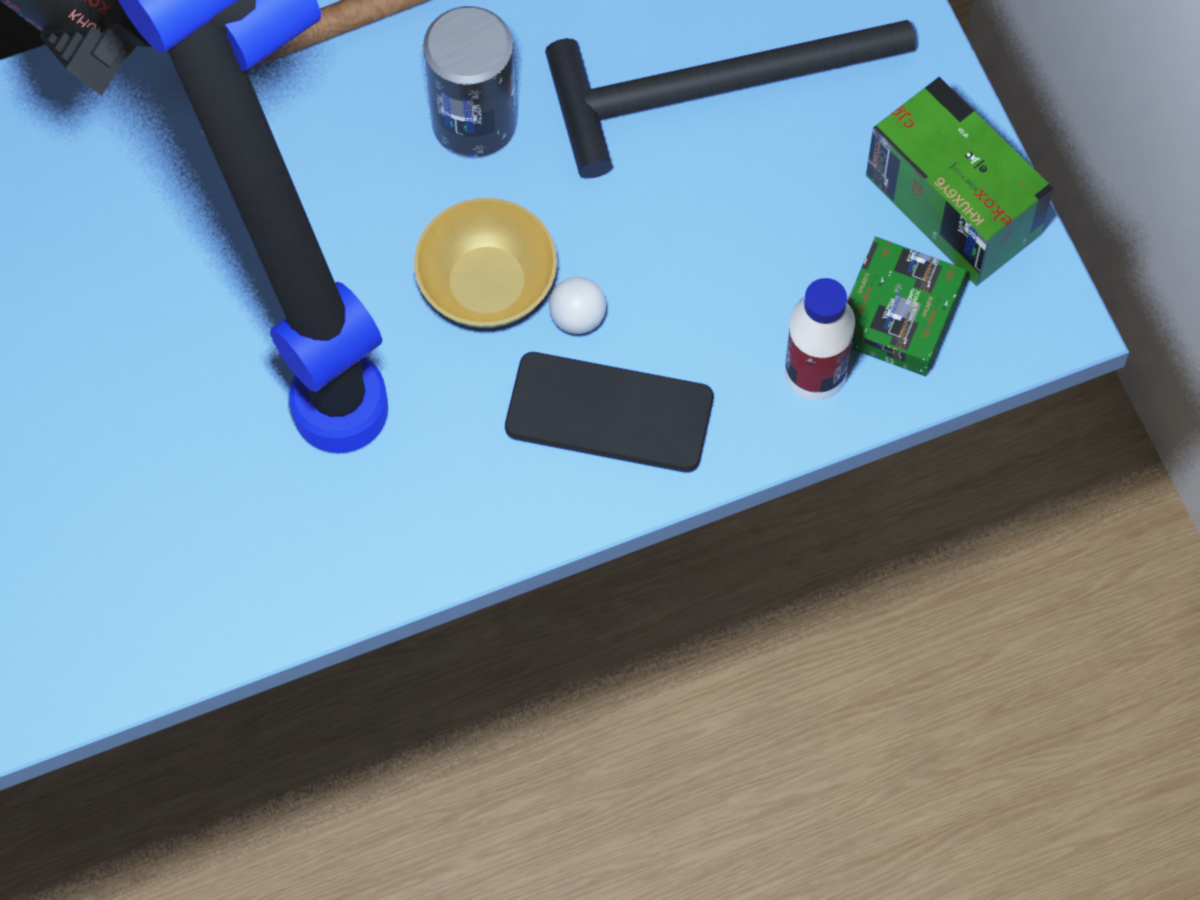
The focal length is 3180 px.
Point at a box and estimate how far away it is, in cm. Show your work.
Pixel: (903, 304)
Opposite edges: (880, 359), (920, 252)
Apparent size = sqrt((920 - 880)^2 + (359 - 252)^2) = 114 px
Physical size ≈ 8.7 cm
Distance = focal length * physical size / apparent size = 3180 * 8.7 / 114 = 242.7 cm
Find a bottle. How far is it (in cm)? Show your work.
Pixel: (819, 341)
Opposite edges: (789, 334), (851, 343)
Apparent size = sqrt((851 - 789)^2 + (343 - 334)^2) = 63 px
Physical size ≈ 4.5 cm
Distance = focal length * physical size / apparent size = 3180 * 4.5 / 63 = 227.1 cm
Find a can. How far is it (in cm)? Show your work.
Pixel: (471, 81)
Opposite edges: (427, 84), (514, 79)
Apparent size = sqrt((514 - 427)^2 + (84 - 79)^2) = 87 px
Physical size ≈ 6.4 cm
Distance = focal length * physical size / apparent size = 3180 * 6.4 / 87 = 233.9 cm
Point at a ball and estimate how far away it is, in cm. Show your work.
Pixel: (577, 305)
Opposite edges: (549, 305), (605, 305)
Apparent size = 605 - 549 = 56 px
Physical size ≈ 4.1 cm
Distance = focal length * physical size / apparent size = 3180 * 4.1 / 56 = 232.8 cm
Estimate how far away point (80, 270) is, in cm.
240.0
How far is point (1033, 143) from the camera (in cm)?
302.5
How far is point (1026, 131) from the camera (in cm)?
303.3
